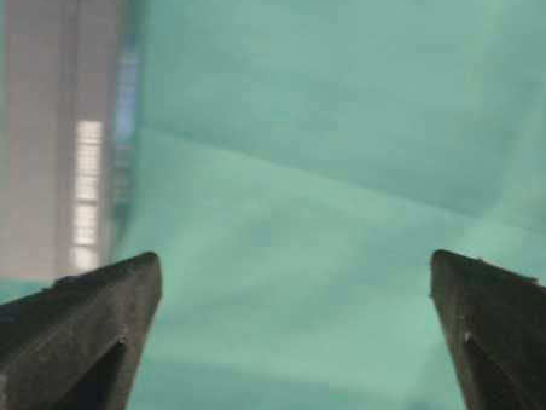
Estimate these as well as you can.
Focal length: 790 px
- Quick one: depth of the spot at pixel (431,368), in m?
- 0.515m
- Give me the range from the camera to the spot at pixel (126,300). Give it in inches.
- 5.3in
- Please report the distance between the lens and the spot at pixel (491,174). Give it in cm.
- 47.2cm
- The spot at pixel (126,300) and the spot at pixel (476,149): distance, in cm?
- 36.7cm
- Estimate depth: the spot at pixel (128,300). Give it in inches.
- 5.3in
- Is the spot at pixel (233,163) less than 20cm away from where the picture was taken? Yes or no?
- no
